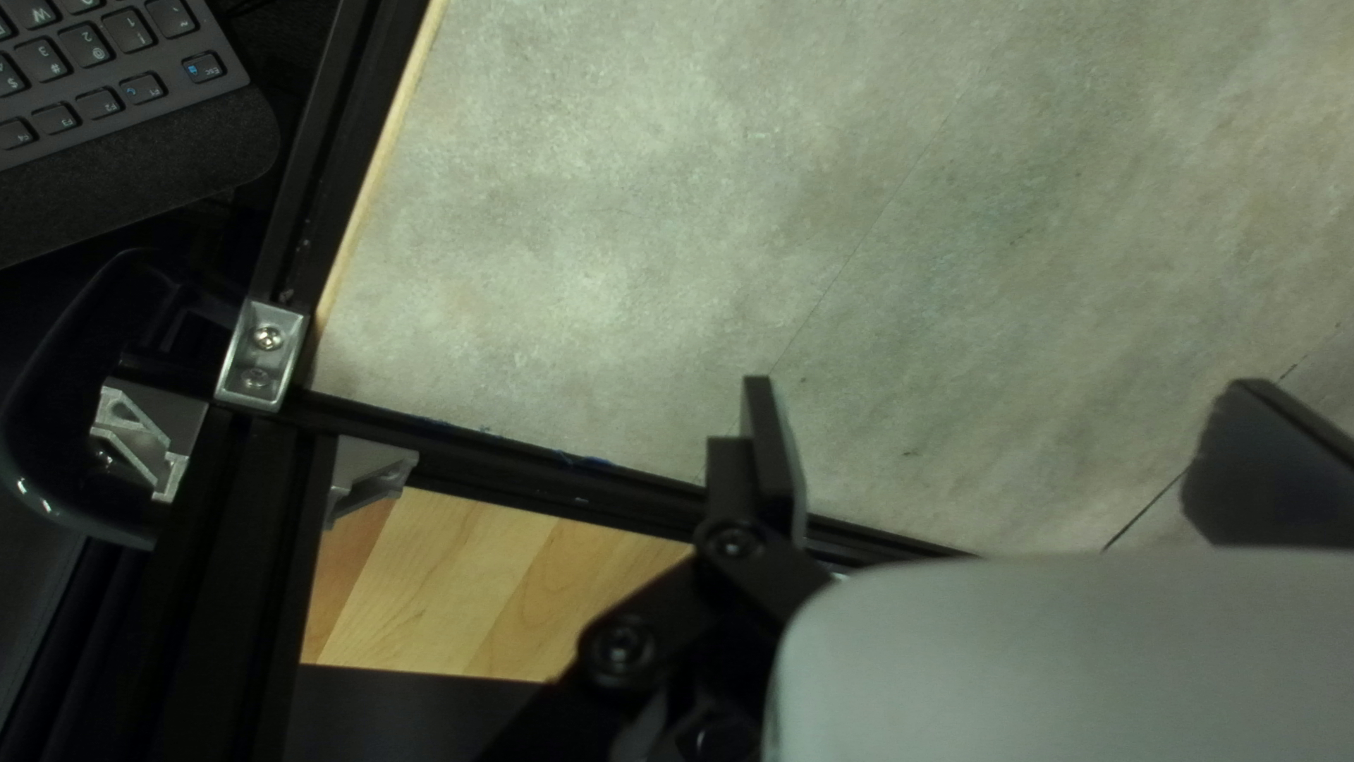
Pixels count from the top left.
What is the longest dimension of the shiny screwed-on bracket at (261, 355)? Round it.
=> 3 cm
